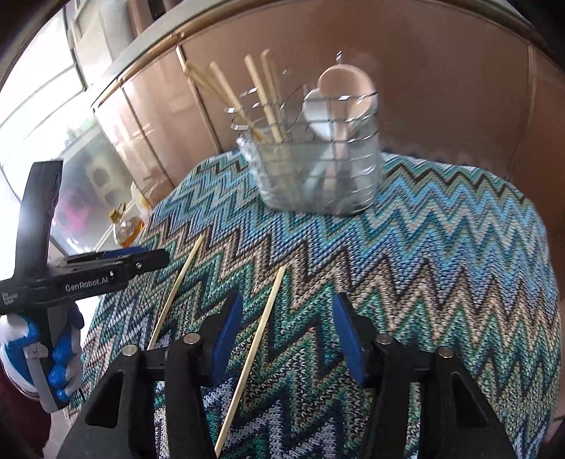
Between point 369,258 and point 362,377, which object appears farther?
point 369,258

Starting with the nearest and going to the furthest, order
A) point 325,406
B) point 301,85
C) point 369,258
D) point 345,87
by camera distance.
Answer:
point 325,406, point 345,87, point 369,258, point 301,85

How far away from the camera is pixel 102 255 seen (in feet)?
0.55

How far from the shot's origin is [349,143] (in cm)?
16.5

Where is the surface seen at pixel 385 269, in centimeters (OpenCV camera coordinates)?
(8.7, 2.6, 18.1)

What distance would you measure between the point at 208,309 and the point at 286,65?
0.33 metres

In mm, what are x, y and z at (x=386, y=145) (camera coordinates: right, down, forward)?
(153, -147, 289)

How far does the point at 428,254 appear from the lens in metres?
0.17

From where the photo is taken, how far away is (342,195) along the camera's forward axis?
0.21 m

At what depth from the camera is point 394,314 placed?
0.15 meters

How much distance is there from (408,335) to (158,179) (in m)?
0.76

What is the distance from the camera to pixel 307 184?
21.3 cm

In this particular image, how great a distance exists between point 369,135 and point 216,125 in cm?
32.9

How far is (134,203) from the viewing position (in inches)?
31.12

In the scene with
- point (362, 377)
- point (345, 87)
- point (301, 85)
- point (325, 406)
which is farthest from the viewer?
point (301, 85)

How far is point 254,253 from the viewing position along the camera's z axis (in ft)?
0.74

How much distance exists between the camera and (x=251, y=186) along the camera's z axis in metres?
0.30

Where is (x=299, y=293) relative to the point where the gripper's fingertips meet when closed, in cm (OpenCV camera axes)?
(0.9, 1.0, 5.7)

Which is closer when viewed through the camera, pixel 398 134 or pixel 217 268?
pixel 217 268

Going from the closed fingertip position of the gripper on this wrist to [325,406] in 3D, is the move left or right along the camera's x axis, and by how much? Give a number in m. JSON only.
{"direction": "right", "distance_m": 0.026}

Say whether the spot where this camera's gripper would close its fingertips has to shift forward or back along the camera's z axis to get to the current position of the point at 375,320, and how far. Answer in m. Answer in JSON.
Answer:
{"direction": "forward", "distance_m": 0.026}

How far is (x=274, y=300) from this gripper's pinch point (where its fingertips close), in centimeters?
6.1

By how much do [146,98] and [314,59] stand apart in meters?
0.40

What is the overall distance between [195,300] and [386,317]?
18.0 cm

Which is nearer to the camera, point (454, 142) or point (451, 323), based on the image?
point (451, 323)

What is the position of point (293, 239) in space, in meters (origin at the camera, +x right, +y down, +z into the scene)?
(0.006, -0.001, 0.225)

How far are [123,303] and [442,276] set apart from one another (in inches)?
14.35
